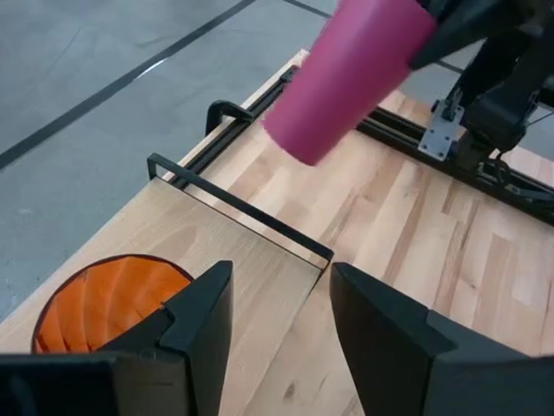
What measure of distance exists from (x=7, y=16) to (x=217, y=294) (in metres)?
2.981

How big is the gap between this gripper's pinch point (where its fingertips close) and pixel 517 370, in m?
0.071

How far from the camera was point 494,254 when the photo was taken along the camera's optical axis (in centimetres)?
60.9

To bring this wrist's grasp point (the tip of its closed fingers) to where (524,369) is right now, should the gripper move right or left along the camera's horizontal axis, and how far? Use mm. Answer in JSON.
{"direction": "right", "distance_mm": 26}

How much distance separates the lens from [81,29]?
2.270 metres

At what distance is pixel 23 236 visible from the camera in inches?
53.34

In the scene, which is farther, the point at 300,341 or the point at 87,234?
the point at 87,234

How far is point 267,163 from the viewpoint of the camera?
2.087ft

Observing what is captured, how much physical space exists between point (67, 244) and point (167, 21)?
1.815m

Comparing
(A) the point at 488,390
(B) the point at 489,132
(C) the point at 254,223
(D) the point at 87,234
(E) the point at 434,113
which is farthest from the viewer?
(D) the point at 87,234

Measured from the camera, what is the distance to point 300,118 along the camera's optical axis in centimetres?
28.3

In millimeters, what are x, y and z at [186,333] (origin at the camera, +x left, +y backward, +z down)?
(16, -63, 22)

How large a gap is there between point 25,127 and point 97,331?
187.3cm

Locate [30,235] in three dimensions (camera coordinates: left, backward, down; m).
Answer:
(0.949, -1.364, 0.105)

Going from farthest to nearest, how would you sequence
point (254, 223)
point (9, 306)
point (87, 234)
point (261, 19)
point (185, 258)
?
point (261, 19), point (87, 234), point (9, 306), point (254, 223), point (185, 258)

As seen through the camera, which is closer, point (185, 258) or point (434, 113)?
point (185, 258)

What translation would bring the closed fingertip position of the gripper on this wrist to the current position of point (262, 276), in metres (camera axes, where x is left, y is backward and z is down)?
(0.016, -0.237, 0.044)

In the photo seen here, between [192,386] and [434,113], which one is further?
[434,113]

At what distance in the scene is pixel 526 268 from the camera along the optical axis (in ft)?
1.983

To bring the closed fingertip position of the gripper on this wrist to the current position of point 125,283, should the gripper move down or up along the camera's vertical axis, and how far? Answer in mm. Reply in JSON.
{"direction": "down", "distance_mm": 26}

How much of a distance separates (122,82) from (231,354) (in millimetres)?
2075

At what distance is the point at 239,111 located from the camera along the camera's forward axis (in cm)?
65.4

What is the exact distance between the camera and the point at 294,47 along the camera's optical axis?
8.422 feet

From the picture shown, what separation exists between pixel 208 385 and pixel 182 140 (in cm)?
184.0

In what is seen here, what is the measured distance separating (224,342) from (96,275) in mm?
148

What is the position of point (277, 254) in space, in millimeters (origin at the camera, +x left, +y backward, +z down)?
(0, -363, 45)

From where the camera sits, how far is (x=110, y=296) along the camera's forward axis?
225 millimetres
